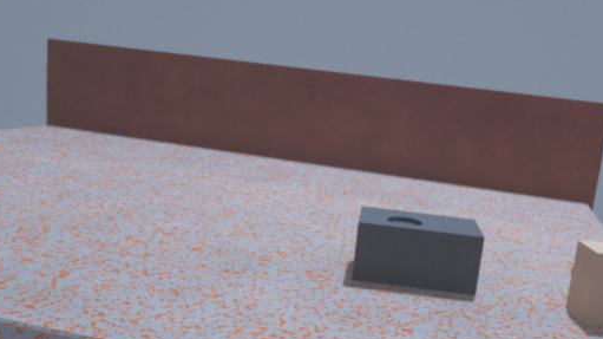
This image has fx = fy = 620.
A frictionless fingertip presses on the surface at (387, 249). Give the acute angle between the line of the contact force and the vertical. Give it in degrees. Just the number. 90
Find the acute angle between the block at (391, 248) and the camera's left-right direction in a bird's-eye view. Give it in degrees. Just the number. 8
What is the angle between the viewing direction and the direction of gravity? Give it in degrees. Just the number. 80
